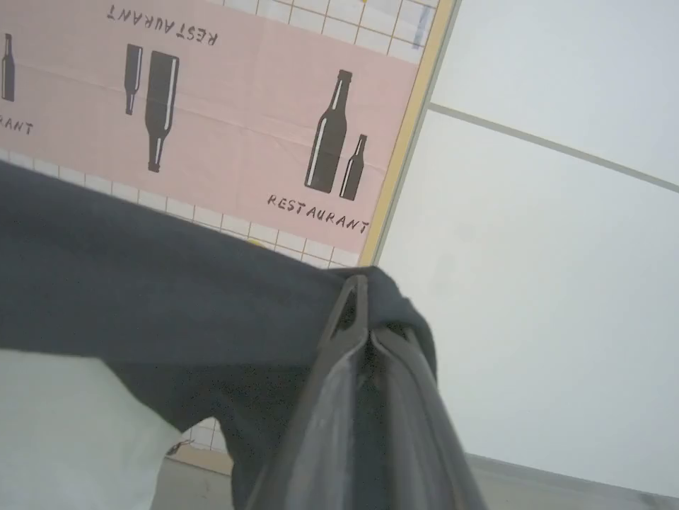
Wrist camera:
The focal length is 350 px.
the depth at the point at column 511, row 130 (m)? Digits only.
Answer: 0.595
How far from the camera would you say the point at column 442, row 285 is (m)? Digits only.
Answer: 0.742
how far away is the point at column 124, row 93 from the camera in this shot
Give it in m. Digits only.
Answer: 0.532
